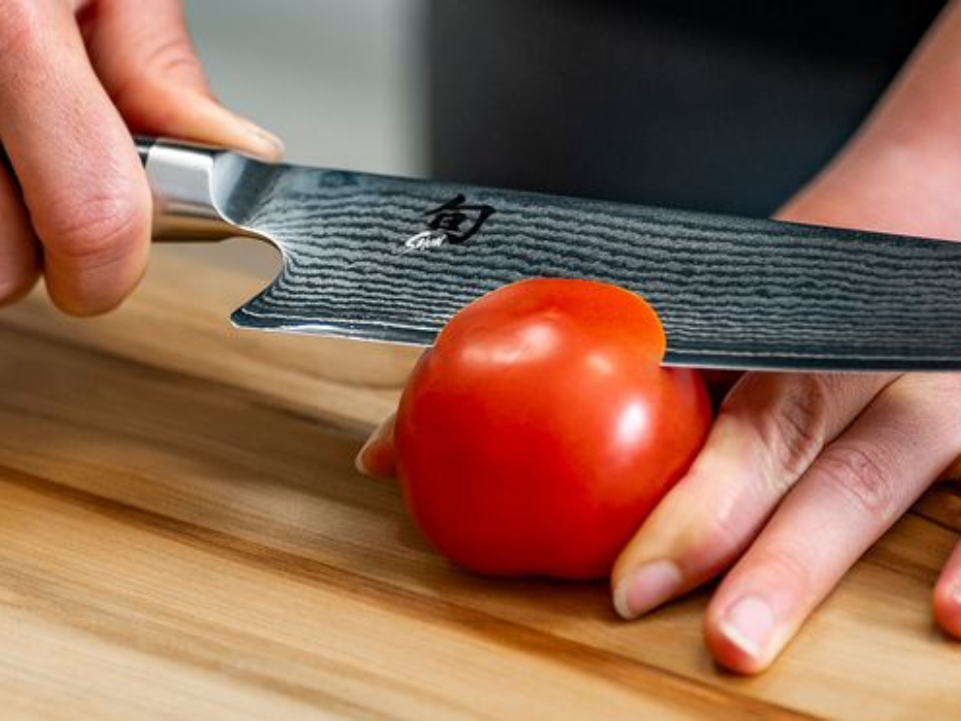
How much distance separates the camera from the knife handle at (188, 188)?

60.3 cm

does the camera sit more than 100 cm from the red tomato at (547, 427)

No

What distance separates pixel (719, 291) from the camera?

55.5 cm

